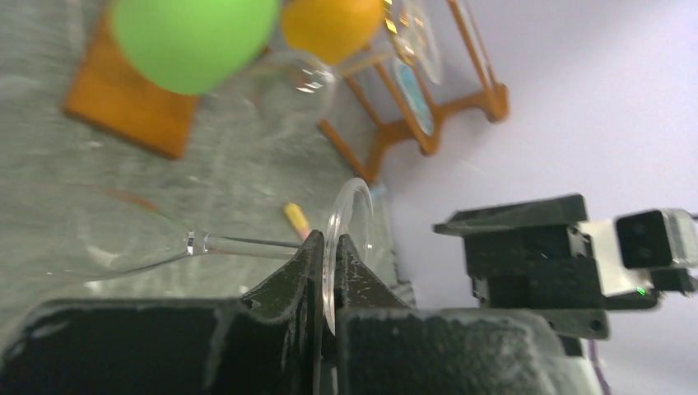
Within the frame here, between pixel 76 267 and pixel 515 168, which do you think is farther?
pixel 515 168

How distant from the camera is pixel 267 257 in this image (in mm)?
526

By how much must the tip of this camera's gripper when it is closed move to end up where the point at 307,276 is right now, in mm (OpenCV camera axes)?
(-5, 4, -53)

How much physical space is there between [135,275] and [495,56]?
2.496 ft

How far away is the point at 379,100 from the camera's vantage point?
861 mm

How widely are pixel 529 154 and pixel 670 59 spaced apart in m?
0.255

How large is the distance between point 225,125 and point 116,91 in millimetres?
152

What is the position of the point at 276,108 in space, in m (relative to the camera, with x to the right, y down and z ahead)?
(-0.059, -0.076, 0.295)

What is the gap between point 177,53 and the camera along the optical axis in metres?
0.228

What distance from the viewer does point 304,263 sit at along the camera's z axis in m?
0.108

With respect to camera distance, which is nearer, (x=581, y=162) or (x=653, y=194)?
(x=653, y=194)

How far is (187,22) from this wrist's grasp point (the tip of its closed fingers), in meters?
0.163

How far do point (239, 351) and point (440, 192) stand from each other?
0.813 m

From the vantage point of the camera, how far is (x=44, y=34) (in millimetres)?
347

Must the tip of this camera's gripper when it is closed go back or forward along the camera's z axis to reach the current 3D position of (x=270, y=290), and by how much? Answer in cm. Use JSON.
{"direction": "back", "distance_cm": 6.1}

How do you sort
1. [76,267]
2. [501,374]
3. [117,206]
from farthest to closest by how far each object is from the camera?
1. [117,206]
2. [76,267]
3. [501,374]

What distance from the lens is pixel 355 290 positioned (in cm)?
8.8

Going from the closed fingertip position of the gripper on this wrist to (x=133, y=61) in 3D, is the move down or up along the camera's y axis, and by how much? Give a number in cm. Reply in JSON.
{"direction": "up", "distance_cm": 11.0}

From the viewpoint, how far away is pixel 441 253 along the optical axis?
32.15 inches

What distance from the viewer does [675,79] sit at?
583mm

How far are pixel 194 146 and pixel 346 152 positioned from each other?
32.3 cm

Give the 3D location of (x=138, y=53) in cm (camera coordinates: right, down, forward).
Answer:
(-13.7, -9.6, 23.1)

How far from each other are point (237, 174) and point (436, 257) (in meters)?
0.511

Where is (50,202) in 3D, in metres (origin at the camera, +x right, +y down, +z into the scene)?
(-0.275, 0.002, 0.325)

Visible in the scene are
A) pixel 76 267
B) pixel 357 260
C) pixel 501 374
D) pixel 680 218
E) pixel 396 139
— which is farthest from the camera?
pixel 396 139

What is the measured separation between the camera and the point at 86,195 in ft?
1.145

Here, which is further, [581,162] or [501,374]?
[581,162]
